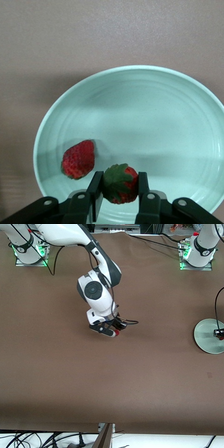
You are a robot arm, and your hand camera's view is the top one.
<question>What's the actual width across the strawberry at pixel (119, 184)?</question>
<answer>1.1 in</answer>
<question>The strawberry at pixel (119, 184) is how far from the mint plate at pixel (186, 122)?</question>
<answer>3.7 in</answer>
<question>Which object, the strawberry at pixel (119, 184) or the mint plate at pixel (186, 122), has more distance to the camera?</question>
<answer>the mint plate</answer>
